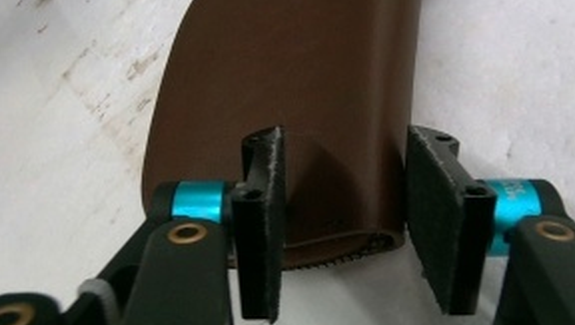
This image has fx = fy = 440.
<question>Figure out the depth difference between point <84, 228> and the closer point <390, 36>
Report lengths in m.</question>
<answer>0.080 meters, approximately.</answer>
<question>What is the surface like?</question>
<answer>It is a whitish surface with some brownish marks on it.</answer>
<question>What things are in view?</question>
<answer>a brown leather-like case and two black gripper fingers</answer>
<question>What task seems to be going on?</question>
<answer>grasping or placing a case</answer>
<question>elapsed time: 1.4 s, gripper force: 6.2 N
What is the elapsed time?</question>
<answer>1.4 s</answer>
